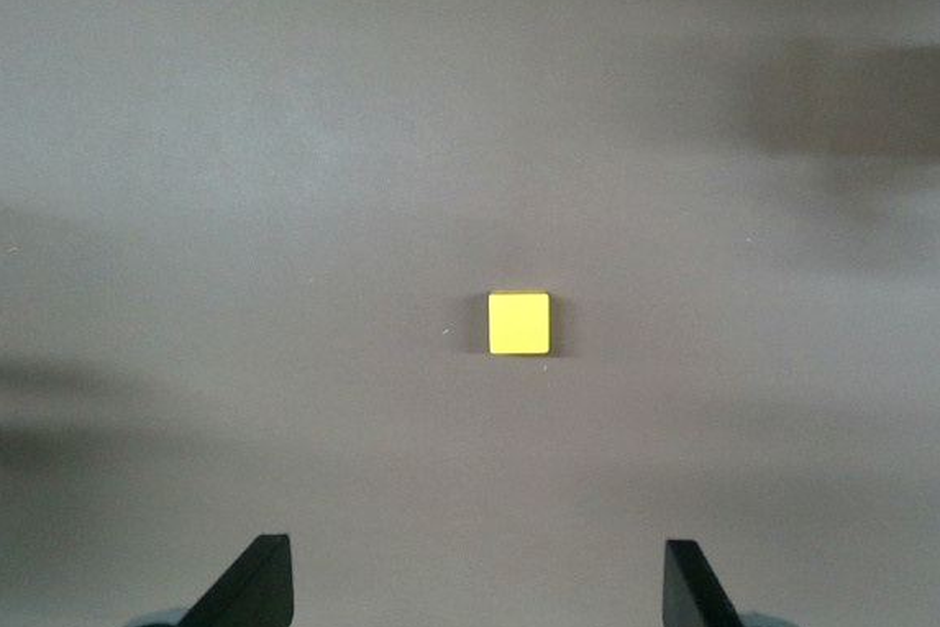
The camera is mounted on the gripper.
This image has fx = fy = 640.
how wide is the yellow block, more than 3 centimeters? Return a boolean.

True

